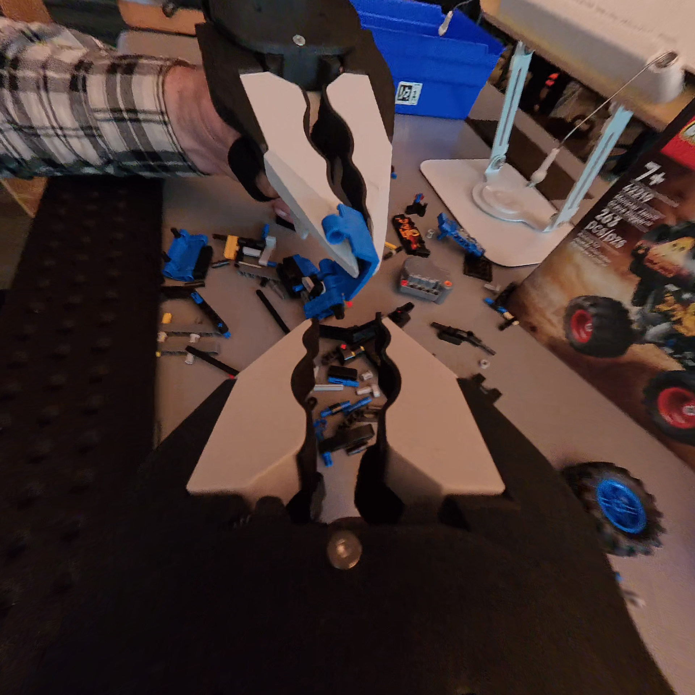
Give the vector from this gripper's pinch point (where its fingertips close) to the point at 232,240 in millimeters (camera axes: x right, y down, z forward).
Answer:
(-111, -88, 128)

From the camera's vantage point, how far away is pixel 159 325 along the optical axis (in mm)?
230

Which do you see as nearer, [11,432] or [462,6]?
[11,432]

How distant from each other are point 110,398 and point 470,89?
2.225ft

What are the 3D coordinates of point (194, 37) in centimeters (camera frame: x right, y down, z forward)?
(-28.9, -58.5, 55.0)

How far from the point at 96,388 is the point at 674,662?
1.253 ft

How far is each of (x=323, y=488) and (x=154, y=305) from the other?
189 mm

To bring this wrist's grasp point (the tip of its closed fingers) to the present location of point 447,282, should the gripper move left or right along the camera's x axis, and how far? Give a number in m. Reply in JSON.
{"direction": "right", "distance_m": 0.095}

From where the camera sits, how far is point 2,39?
0.21 metres

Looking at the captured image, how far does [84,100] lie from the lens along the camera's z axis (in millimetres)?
214

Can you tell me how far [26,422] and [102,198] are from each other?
0.689ft

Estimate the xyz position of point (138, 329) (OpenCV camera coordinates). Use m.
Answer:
(-0.151, -0.013, 0.210)

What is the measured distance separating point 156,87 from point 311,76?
0.459 feet

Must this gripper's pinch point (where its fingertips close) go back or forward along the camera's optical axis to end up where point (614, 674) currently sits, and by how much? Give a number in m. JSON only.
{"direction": "back", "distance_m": 0.115}

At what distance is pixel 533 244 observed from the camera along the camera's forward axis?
1.201 ft

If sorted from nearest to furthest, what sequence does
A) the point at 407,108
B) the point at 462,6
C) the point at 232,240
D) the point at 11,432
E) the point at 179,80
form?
1. the point at 11,432
2. the point at 179,80
3. the point at 232,240
4. the point at 407,108
5. the point at 462,6

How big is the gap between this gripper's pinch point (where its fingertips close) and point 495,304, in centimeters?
20.9

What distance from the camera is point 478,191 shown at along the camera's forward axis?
0.40 m

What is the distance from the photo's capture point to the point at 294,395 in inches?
3.58

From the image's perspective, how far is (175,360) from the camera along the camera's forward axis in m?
0.22

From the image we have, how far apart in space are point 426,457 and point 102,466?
0.18 metres

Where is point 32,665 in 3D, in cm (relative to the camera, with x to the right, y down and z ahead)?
(-13.2, 13.3, 12.2)

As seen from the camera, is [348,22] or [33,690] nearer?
[33,690]

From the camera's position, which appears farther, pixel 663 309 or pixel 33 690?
pixel 663 309

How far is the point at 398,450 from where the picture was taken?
0.07 m

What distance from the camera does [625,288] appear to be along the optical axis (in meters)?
0.21

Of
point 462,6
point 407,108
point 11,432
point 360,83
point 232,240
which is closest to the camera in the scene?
point 360,83
